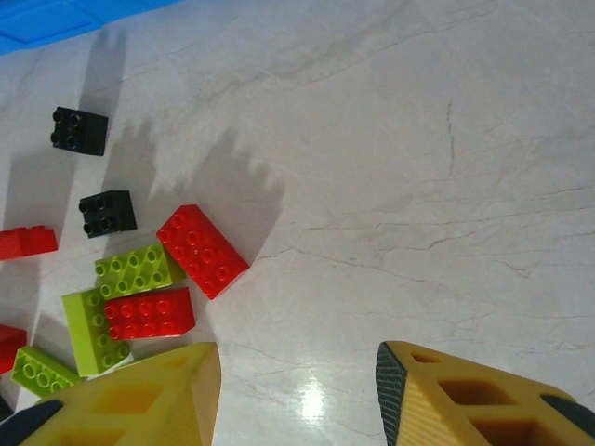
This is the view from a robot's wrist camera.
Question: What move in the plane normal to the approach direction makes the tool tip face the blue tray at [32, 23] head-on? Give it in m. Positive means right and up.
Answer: [-0.180, 0.086]

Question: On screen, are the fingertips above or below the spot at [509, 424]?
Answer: above

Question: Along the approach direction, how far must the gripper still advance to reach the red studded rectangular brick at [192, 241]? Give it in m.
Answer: 0.152

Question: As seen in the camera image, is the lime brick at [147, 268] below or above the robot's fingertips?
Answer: above

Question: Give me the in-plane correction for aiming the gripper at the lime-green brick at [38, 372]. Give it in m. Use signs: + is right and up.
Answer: [-0.225, -0.183]

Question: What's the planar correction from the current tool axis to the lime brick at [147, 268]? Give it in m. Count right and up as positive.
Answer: [-0.109, -0.075]

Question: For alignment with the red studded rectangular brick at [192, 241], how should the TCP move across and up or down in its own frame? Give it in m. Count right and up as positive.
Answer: [-0.071, -0.049]

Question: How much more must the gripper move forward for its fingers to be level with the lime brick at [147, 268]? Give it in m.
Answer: 0.156

